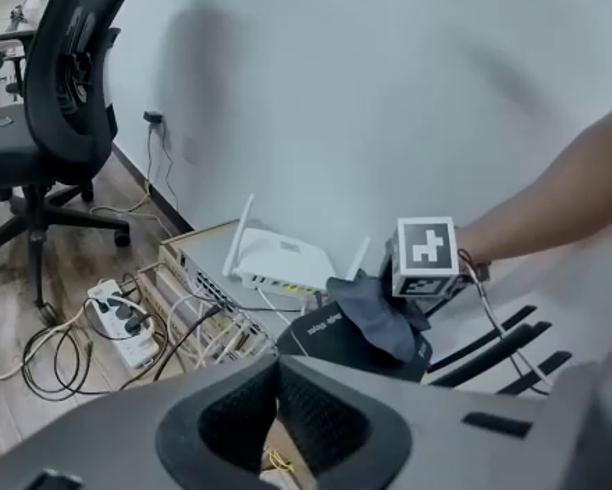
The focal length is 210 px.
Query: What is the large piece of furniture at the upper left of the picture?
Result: It is a black office chair on casters.
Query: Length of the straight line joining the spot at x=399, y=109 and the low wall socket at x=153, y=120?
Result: Around 81.9 cm
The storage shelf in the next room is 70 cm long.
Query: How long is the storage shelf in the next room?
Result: The storage shelf in the next room is 70 cm long.
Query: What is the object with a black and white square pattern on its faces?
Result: It is a cube-shaped marker worn near the person's wrist.
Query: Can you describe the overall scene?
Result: A person's arm reaches in from the right towards a corner crowded with networking equipment against a pale wall. Many cables and a power strip lie around on a wood-look floor, and there is seating off to the left. Part of a grey gripper fills the bottom of the view.
